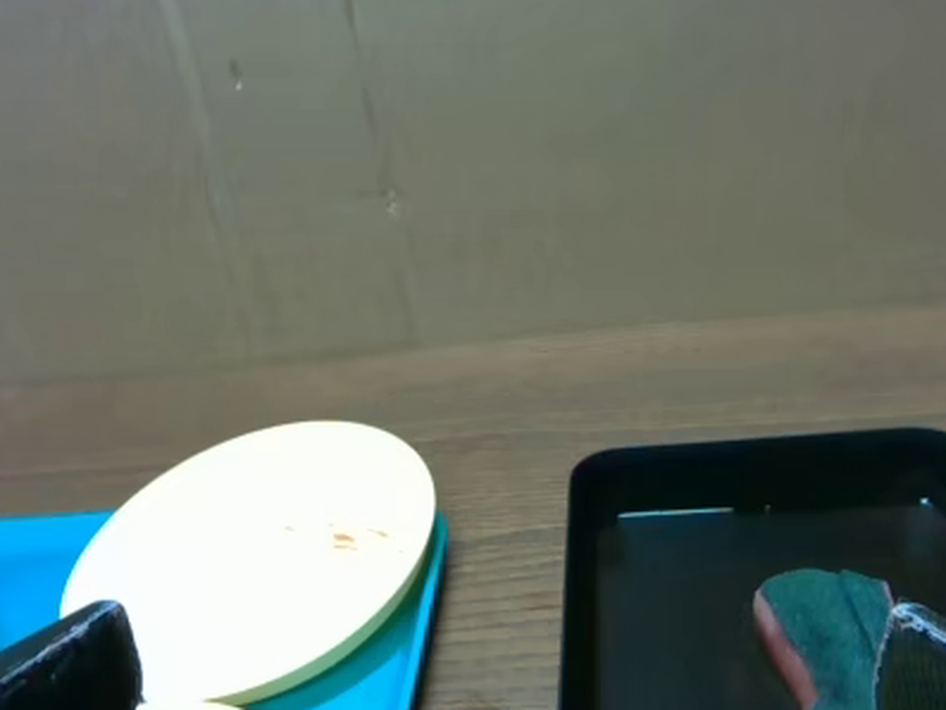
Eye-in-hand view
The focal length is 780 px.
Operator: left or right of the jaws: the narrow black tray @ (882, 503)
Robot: Right.
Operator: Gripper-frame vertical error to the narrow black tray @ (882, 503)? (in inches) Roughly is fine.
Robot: 6 inches down.
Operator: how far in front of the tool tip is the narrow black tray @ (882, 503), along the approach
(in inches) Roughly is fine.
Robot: 10 inches.
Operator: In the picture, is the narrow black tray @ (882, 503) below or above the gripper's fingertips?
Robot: Above.
